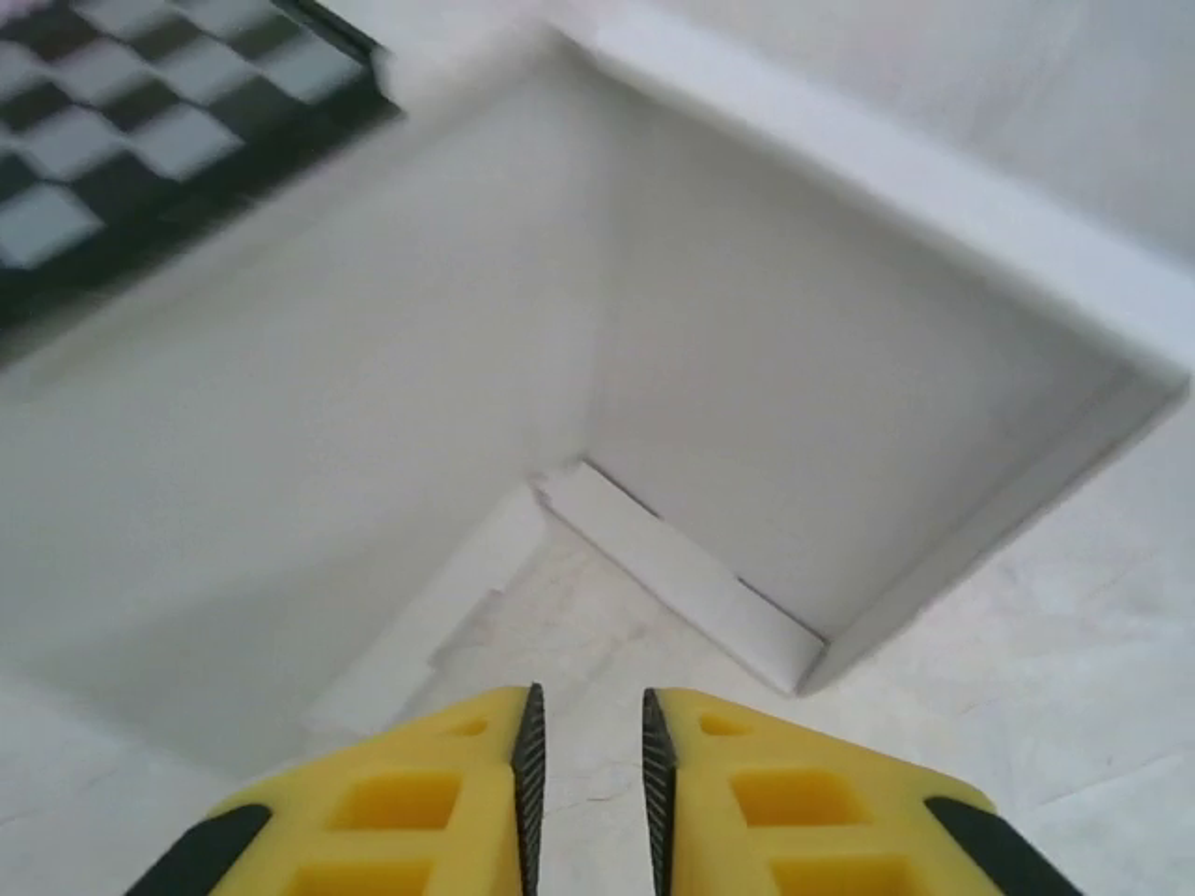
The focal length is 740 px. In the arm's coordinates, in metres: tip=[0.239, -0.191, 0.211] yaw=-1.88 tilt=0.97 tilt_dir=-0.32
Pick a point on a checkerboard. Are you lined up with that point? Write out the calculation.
Checkerboard: pixel (131, 98)
Going straight down, the gripper lands at: (578, 817)
Offset right in the picture ≈ -0.240 m
Offset up in the picture ≈ 0.340 m
Picture right, in the arm's axes = (cos(yaw), sin(yaw)) = (cos(-1.88), sin(-1.88)) = (-0.304, -0.953)
Picture up, in the arm's axes = (-sin(yaw), cos(yaw)) = (0.953, -0.304)
Move = offset right × picture right + offset up × picture up = -0.240 × (-0.304, -0.953) + 0.340 × (0.953, -0.304) = (0.397, 0.125) m
Target = tip + move = (0.239, -0.191) + (0.397, 0.125) = (0.636, -0.066) m
Length of the move = √(0.397² + 0.125²) = 0.416 m
Lined up (within 0.02 m)? 0.416 ≥ 0.02, so no
